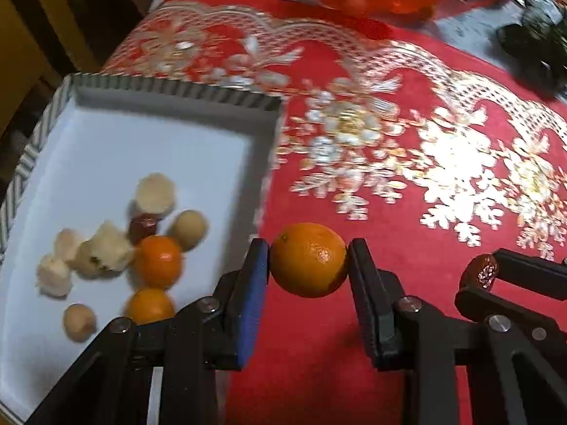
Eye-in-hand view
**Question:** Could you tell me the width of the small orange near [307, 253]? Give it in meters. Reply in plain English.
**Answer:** The breadth of the small orange near [307, 253] is about 0.029 metres.

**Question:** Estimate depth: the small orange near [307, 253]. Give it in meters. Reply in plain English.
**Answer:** The range from the camera to the small orange near [307, 253] is 0.107 metres.

